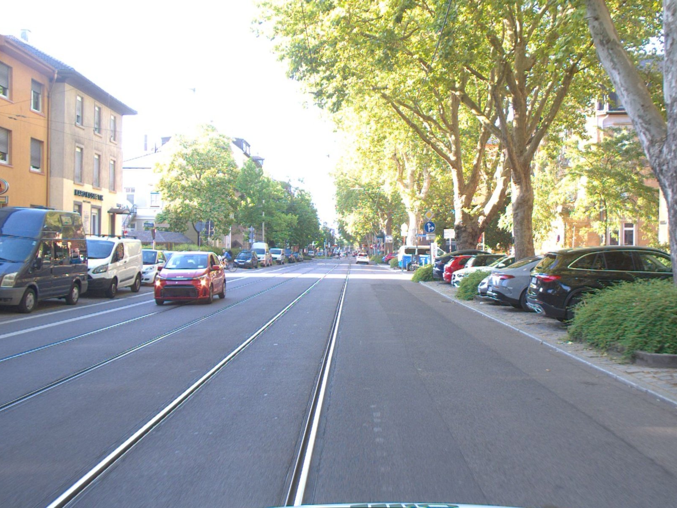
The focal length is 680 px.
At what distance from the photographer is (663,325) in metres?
9.68

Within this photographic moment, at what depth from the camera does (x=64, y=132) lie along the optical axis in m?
35.8

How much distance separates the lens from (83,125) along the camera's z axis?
125ft

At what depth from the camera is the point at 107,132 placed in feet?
137

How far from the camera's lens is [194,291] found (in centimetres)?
1999

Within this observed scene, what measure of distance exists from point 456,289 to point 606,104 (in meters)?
31.5

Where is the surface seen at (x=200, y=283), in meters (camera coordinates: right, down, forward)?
(-3.99, 0.82, 20.03)

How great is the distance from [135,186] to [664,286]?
7078cm

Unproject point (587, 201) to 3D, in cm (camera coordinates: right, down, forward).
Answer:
(1662, -335, 4489)

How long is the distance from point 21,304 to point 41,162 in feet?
64.8

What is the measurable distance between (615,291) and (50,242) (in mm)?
14946

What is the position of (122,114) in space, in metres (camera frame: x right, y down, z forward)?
(-13.87, -8.54, 44.56)

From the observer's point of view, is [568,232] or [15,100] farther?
[568,232]

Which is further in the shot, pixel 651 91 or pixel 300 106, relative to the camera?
pixel 300 106

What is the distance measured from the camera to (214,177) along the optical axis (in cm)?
7209

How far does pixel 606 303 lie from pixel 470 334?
292cm

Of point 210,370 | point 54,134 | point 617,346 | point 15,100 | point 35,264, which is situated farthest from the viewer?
point 54,134

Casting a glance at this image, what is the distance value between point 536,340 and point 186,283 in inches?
427

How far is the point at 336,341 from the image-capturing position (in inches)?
479

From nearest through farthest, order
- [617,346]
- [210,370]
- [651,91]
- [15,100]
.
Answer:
[210,370] → [617,346] → [651,91] → [15,100]

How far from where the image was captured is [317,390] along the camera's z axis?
7750mm

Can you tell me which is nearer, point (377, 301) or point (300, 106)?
point (377, 301)

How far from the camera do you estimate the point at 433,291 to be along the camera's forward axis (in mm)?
28907
